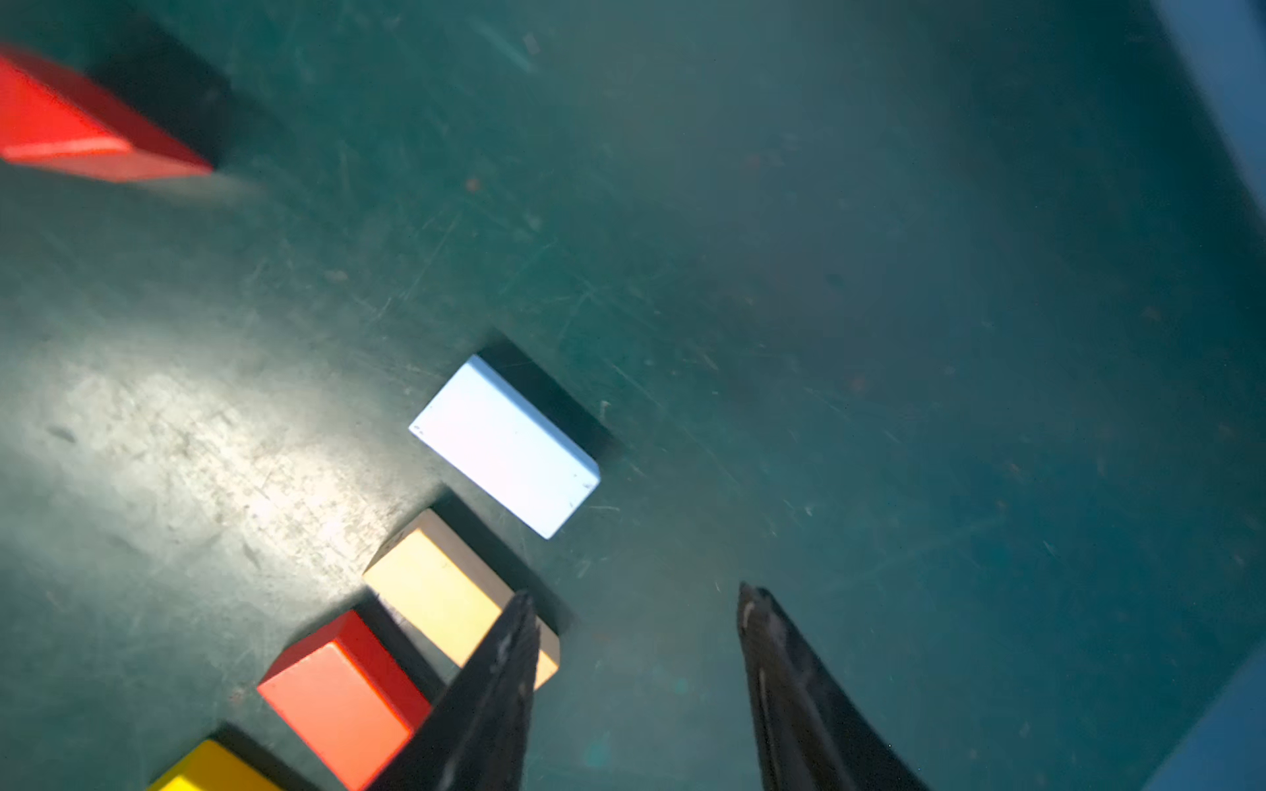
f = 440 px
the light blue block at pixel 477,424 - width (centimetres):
3.1
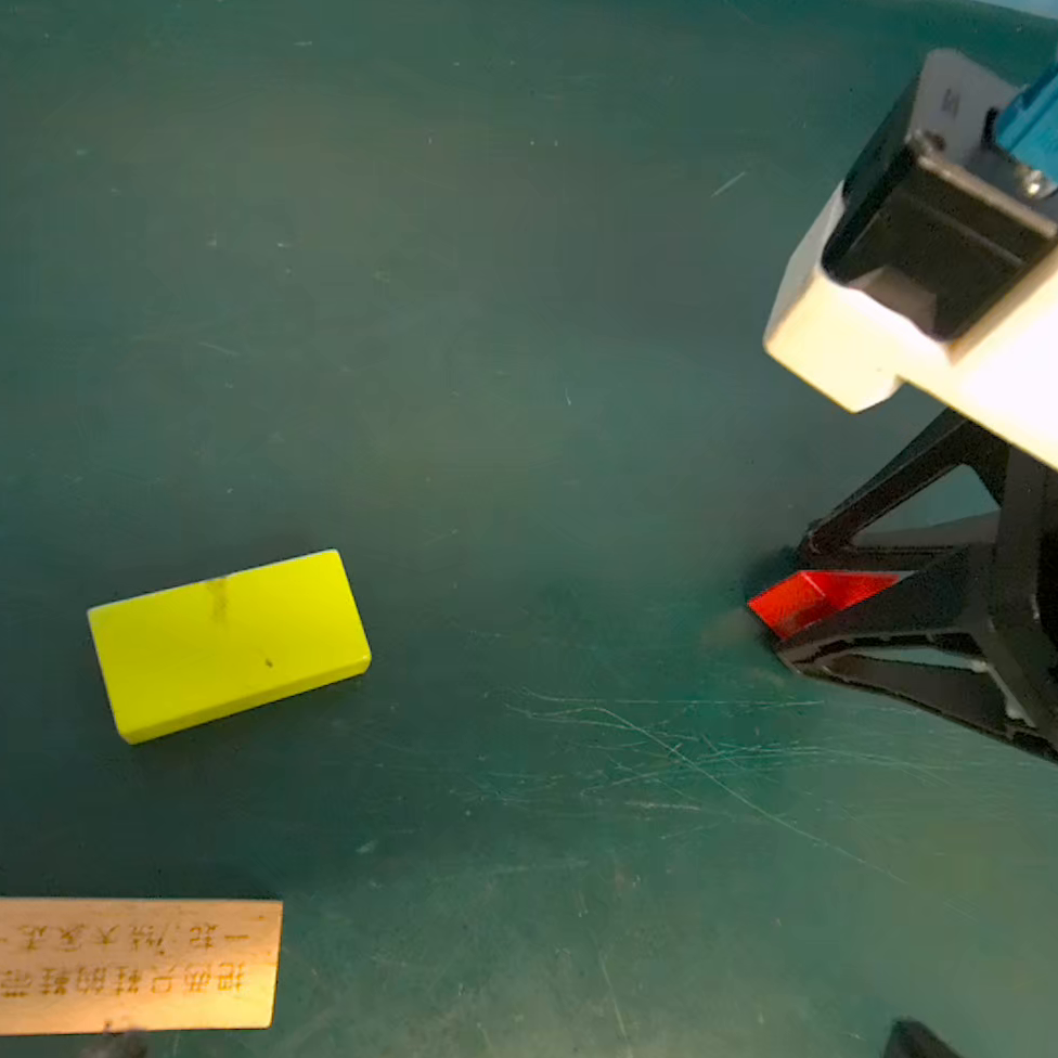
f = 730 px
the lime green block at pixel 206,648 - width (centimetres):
3.1
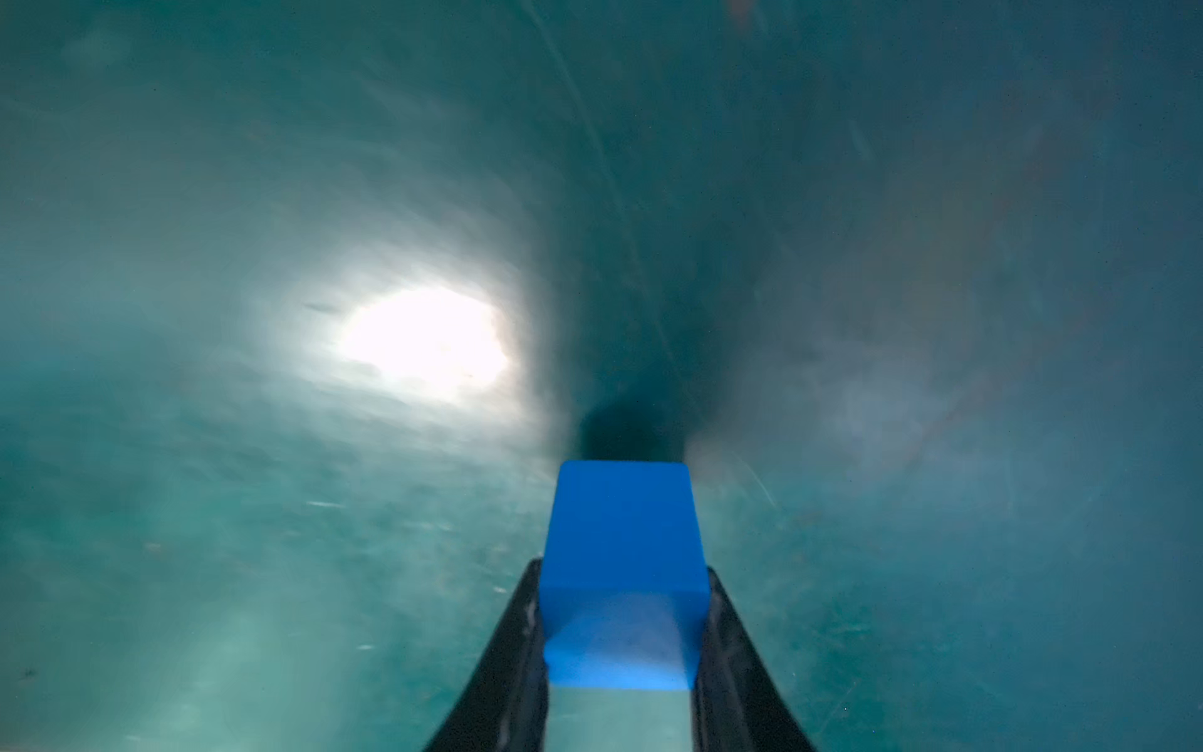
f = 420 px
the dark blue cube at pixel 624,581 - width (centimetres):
2.8
